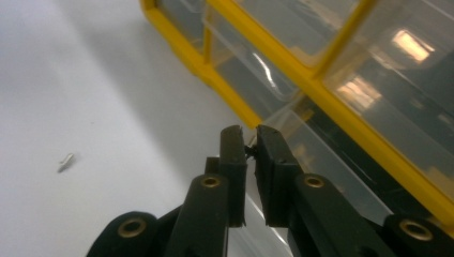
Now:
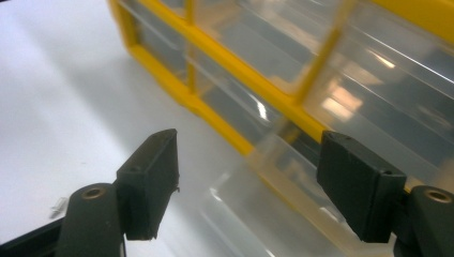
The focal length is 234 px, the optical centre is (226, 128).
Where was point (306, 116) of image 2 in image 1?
[325, 92]
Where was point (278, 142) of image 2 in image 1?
[292, 118]
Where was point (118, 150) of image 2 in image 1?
[127, 113]
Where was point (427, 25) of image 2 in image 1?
moved
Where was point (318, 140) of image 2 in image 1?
[335, 120]
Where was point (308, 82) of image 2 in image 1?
[333, 54]
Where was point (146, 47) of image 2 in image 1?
[163, 11]
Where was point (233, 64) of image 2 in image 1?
[253, 31]
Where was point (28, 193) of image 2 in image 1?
[38, 145]
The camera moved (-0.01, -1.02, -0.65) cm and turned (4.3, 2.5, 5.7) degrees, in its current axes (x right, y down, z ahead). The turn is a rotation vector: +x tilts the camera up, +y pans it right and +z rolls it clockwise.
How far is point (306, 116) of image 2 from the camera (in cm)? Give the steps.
Same point in image 1: (325, 92)
Lens distortion: small
Without the rotation = (325, 92) rotated by (-4.3, -2.5, -5.7) degrees = (309, 101)
Shift in y = 101 − 116 = -15 px
Pixels from centre = 101 − 128 = -27 px
Depth = (focal length × move down − pixels from centre × move ahead) ÷ shift = (234 × (-1.02) − (-27) × (-0.65)) ÷ (-15) = (-238.68 − 17.55) ÷ (-15) = -256.23 ÷ (-15) = 17.1 cm
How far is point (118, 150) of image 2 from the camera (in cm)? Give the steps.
Same point in image 1: (127, 113)
Lens distortion: small
Without the rotation = (127, 113) rotated by (-4.3, -2.5, -5.7) degrees = (115, 141)
Shift in y = 141 − 150 = -9 px, too small to triangulate
Depth ≈ 26.5 cm
